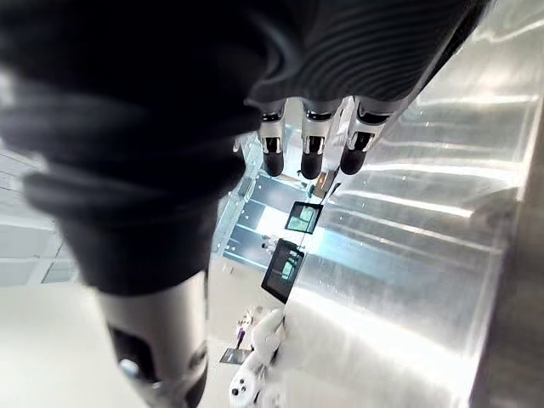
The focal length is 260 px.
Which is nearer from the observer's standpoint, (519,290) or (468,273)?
(519,290)

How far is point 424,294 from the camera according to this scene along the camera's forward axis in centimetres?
20.0

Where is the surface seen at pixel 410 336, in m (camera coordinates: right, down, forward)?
(0.110, 0.093, 0.195)

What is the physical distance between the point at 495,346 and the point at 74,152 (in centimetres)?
19.0

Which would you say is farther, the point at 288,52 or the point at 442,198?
the point at 442,198

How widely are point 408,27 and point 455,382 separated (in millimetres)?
176

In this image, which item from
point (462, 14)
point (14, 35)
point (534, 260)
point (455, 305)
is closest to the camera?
point (14, 35)

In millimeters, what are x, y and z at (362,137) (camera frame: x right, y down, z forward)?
(53, -42, 140)

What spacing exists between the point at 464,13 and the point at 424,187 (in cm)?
24.3

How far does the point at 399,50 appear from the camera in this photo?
0.070m

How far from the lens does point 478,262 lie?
6.45 inches

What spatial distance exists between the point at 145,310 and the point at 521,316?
0.551 feet

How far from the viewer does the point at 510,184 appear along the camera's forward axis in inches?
6.58

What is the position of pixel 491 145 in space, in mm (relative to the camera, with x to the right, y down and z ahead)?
(180, -54, 203)

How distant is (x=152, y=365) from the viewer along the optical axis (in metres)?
0.070

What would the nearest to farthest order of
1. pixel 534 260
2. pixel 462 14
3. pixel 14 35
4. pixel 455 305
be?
pixel 14 35 → pixel 462 14 → pixel 534 260 → pixel 455 305

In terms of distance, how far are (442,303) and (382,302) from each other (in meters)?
0.081

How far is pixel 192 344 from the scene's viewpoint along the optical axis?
2.93 inches

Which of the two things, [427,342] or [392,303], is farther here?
[392,303]

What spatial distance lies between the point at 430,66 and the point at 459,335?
154 millimetres

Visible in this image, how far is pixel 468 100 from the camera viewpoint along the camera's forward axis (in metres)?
0.271

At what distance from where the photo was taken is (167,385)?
0.072 metres

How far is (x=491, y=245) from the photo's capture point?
0.160 metres
